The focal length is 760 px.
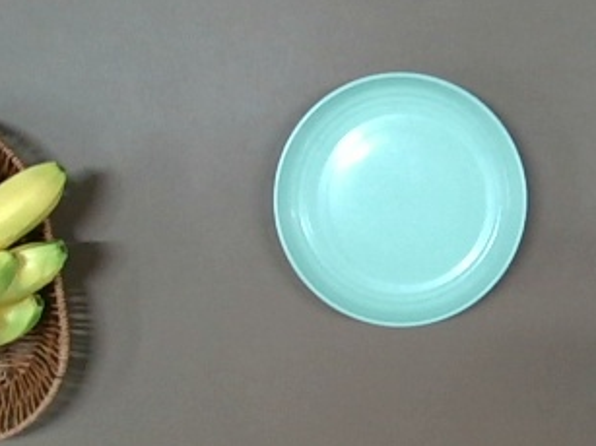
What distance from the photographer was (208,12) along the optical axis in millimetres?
623

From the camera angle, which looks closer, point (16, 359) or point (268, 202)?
point (268, 202)

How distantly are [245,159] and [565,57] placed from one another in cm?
26.9

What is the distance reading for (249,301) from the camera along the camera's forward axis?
25.28 inches

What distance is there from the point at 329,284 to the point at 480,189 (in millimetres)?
144

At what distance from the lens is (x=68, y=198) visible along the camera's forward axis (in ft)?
2.162

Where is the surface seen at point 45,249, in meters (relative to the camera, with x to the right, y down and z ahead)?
(-0.191, 0.021, 0.608)

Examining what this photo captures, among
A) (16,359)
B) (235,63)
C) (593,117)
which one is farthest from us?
(16,359)

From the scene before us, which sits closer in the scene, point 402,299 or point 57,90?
point 402,299

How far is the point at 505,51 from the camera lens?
1.924 ft

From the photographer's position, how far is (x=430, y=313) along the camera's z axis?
59.5cm

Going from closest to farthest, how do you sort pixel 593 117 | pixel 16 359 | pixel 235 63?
pixel 593 117 < pixel 235 63 < pixel 16 359

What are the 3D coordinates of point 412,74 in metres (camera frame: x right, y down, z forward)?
(0.088, -0.113, 0.577)

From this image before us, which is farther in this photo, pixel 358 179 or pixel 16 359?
pixel 16 359

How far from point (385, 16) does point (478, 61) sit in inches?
3.20

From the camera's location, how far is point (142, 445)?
672mm

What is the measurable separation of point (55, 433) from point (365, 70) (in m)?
0.414

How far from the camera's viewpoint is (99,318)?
26.21 inches

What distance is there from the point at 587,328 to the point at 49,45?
495 mm

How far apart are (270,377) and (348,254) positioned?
12.7cm

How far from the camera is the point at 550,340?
1.971 ft

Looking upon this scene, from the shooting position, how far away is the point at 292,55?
61.5 centimetres

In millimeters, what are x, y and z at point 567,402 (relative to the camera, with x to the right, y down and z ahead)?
(227, 151, 603)
